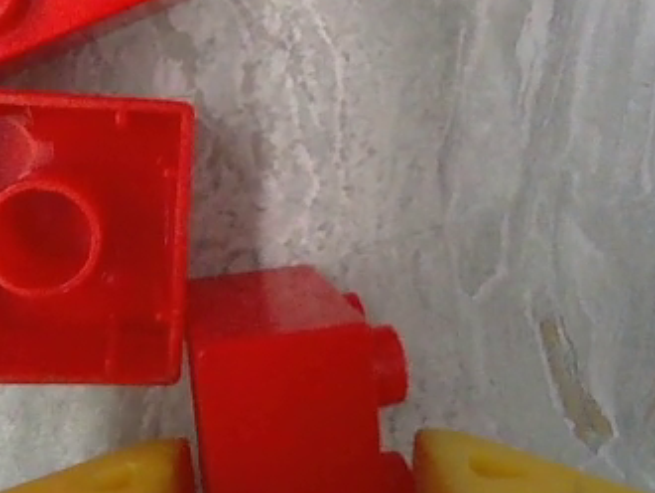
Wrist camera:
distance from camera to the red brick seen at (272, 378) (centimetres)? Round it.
About 8 cm.

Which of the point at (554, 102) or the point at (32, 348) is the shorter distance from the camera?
the point at (32, 348)

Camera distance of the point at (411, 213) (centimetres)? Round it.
The camera is 12 cm from the point at (411, 213).

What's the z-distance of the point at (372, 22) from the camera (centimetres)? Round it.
Approximately 11 cm.

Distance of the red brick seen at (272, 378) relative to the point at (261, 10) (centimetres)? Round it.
Somewhere around 5 cm.

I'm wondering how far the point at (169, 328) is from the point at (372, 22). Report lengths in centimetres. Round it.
I get 5 cm.

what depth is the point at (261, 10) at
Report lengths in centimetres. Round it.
I'd estimate 11 cm.

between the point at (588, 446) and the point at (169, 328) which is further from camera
That would be the point at (588, 446).

